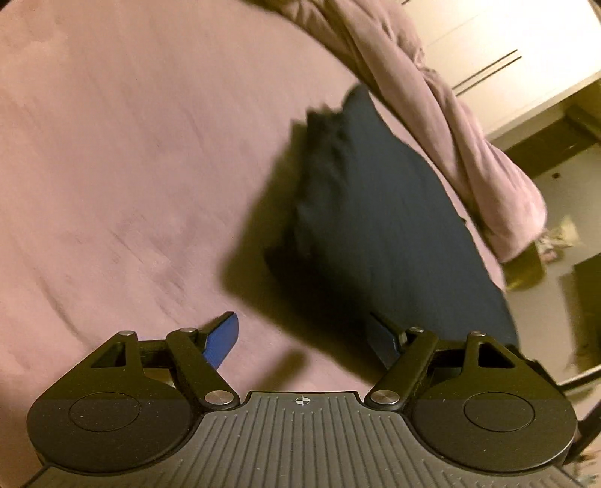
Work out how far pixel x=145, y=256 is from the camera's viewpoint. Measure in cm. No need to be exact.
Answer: 14 cm.
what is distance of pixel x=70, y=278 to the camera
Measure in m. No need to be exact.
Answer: 0.11 m.
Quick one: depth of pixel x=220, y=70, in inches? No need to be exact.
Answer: 10 in.
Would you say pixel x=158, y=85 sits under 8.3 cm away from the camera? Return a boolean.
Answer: False
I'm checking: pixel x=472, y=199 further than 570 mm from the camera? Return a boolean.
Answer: True
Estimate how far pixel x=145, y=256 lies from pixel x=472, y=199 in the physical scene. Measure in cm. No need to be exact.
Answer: 86 cm.
